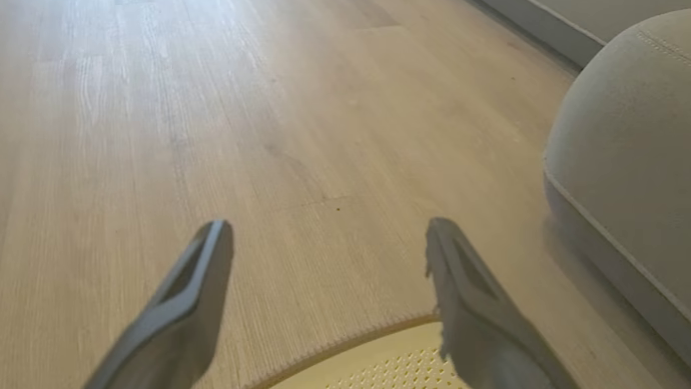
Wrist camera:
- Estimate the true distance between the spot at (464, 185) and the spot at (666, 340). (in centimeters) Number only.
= 38
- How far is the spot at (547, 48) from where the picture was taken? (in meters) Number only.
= 1.30
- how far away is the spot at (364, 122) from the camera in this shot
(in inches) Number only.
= 39
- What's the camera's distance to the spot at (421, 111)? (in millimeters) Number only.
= 1043
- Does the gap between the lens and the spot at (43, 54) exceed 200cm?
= No.
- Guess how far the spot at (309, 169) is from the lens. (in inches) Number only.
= 35
